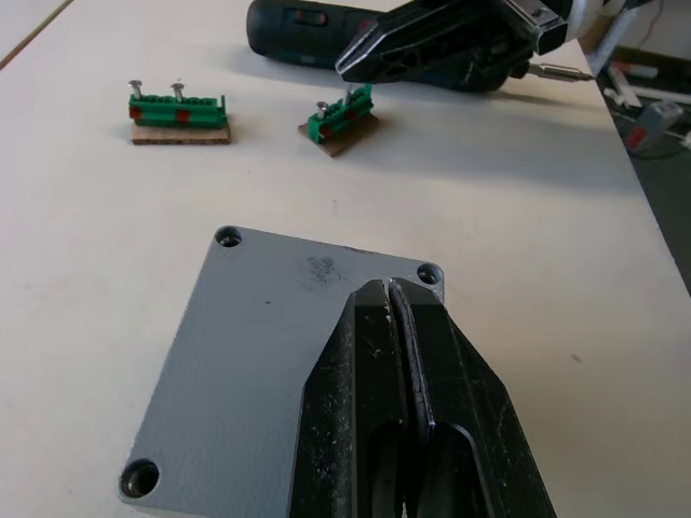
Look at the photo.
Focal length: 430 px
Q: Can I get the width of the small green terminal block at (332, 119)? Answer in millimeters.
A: 15 millimeters
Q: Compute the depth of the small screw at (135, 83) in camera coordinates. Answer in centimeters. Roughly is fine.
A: 21 centimeters
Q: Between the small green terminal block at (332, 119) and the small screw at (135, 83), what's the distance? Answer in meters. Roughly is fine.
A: 0.10 meters
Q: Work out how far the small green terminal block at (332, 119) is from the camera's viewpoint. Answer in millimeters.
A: 230 millimeters
